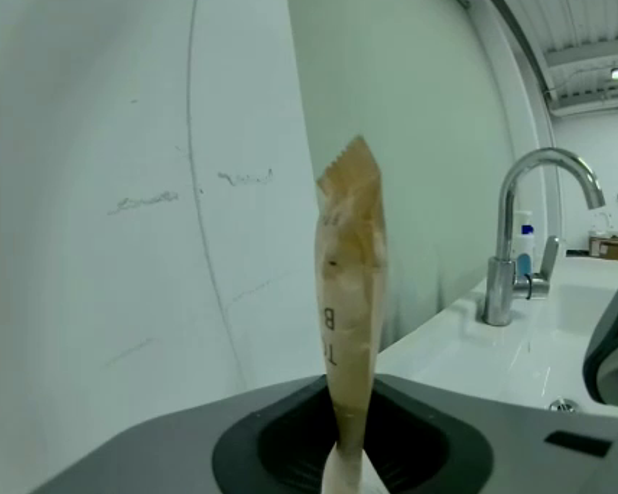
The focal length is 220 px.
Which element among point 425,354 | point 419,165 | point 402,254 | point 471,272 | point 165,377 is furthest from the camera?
point 471,272

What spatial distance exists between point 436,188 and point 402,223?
0.180 m

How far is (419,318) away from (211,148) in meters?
0.478

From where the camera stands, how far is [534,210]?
34.83 inches

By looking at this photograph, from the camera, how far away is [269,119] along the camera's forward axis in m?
0.159

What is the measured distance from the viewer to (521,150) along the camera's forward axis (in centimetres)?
90.3

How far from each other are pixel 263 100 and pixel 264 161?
1.99 inches

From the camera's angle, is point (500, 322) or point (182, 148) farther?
point (500, 322)

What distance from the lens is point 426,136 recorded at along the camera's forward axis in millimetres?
478

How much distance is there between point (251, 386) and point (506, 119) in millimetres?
1735

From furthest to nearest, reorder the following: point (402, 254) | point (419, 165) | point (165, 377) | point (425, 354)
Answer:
1. point (419, 165)
2. point (402, 254)
3. point (425, 354)
4. point (165, 377)

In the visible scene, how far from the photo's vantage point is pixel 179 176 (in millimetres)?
135

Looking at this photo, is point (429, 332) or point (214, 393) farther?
point (429, 332)

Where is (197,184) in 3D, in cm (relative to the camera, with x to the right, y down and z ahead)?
(-7.4, -4.2, 14.0)

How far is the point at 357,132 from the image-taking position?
37.6 centimetres

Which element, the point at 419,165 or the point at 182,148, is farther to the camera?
the point at 419,165

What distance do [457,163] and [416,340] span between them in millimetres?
595

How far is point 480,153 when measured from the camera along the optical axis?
2.151 ft

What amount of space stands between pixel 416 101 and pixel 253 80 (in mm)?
507

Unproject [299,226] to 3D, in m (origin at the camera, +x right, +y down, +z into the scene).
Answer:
(-0.007, -0.016, 0.170)

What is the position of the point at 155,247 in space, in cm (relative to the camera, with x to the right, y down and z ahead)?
(-9.8, -0.2, 12.9)

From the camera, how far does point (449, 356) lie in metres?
0.205

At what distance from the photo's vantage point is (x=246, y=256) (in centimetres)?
15.3
